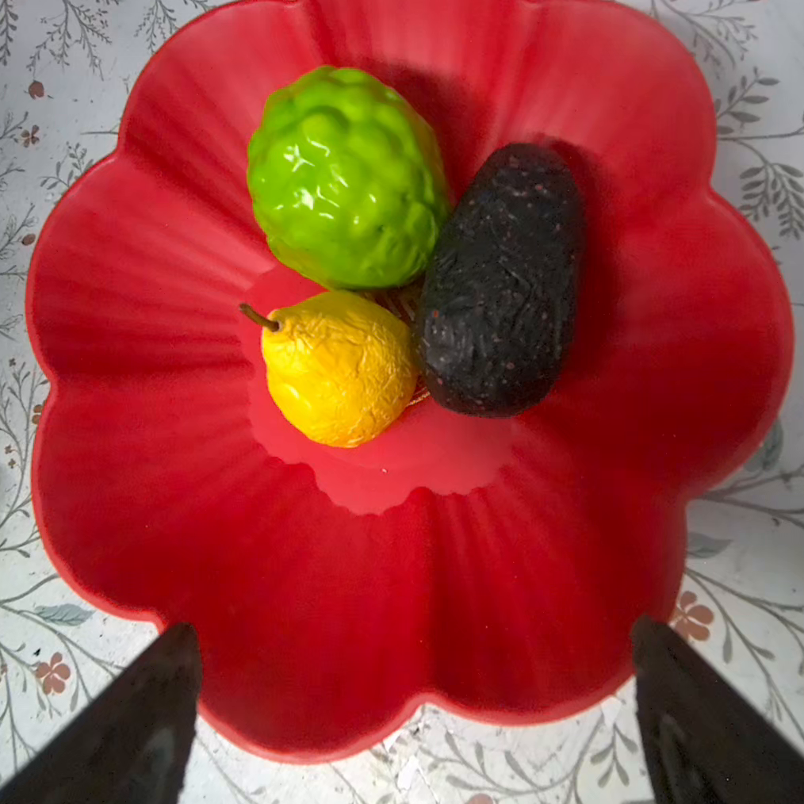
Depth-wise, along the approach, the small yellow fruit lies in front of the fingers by 8.8cm.
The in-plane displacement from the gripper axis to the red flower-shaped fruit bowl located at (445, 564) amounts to 1.0cm right and 5.8cm down.
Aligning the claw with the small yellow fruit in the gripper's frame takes 2.4cm left and 0.8cm up.
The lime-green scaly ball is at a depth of 16.1cm.
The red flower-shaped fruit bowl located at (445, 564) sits 9.3cm from the gripper's fingertips.
